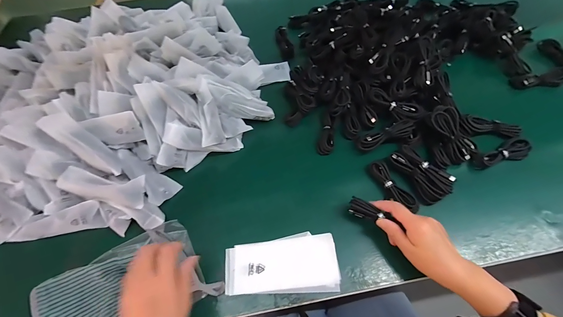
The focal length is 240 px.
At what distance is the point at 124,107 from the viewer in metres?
0.471

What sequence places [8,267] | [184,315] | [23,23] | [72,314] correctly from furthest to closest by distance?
[23,23], [8,267], [72,314], [184,315]

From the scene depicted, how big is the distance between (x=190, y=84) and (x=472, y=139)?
1.847 ft

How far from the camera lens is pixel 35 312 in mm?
347

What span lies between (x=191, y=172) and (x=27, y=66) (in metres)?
0.515

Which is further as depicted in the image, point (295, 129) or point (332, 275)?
point (295, 129)

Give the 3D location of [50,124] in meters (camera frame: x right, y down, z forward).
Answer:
(-0.406, -0.059, 0.424)

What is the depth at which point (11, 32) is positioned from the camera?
0.713 meters

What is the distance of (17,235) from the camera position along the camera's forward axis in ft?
1.351

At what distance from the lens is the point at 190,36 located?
1.877 ft

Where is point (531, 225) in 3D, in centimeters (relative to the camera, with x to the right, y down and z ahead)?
(41.0, 11.0, 39.7)

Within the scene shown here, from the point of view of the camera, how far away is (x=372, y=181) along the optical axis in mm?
468

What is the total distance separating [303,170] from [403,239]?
0.801 ft

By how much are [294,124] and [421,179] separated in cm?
26.8

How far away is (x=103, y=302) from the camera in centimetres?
36.5

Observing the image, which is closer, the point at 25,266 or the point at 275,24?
the point at 25,266

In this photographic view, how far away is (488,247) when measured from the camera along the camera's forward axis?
38.2cm

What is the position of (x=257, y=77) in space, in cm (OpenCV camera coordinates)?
(-5.4, -18.3, 54.3)

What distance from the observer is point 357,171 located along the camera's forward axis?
0.492 meters

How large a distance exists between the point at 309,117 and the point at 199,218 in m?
0.321

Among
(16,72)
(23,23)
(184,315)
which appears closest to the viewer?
(184,315)

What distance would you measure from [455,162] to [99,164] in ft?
2.176

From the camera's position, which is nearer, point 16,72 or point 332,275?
point 332,275
